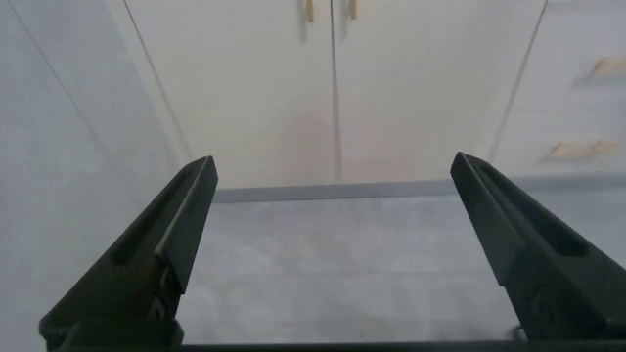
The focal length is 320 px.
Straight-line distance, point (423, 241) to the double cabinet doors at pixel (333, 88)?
around 48.9 cm

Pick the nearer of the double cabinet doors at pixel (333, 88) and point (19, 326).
point (19, 326)

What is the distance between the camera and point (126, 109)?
around 64.8 cm

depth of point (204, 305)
around 77.5 cm

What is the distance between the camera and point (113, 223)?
around 60.5 cm

